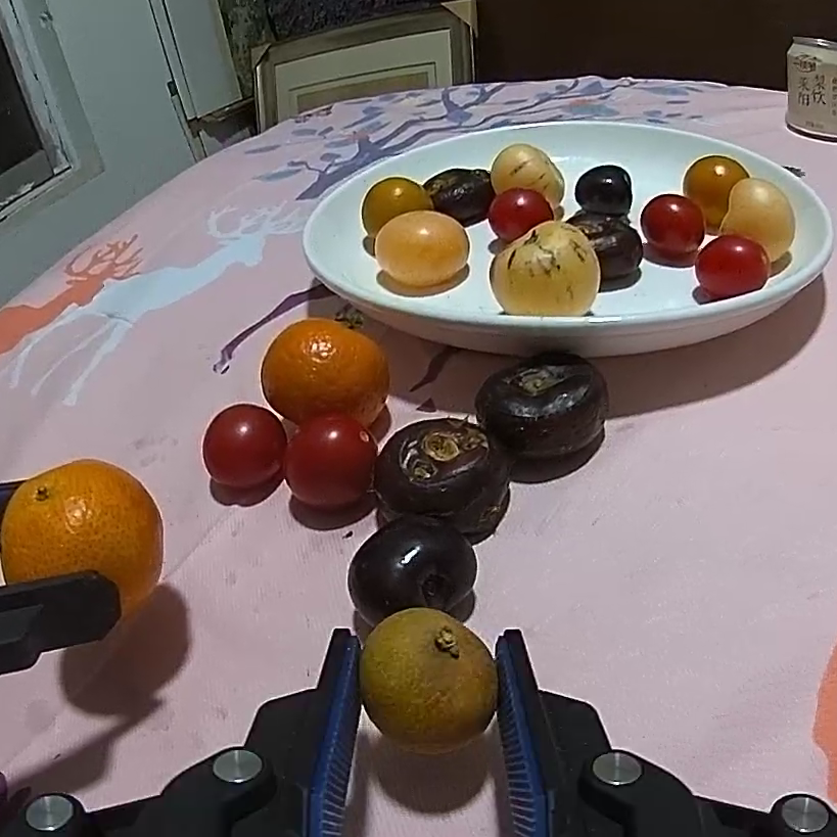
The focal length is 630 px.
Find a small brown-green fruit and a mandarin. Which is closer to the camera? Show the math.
Small brown-green fruit: at (428, 694), depth ≈ 10.8 cm
Mandarin: at (81, 536), depth ≈ 13.3 cm
Depths: 10.8 < 13.3
Closer: small brown-green fruit
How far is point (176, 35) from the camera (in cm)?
123.2
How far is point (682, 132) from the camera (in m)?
0.321
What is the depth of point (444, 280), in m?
0.272
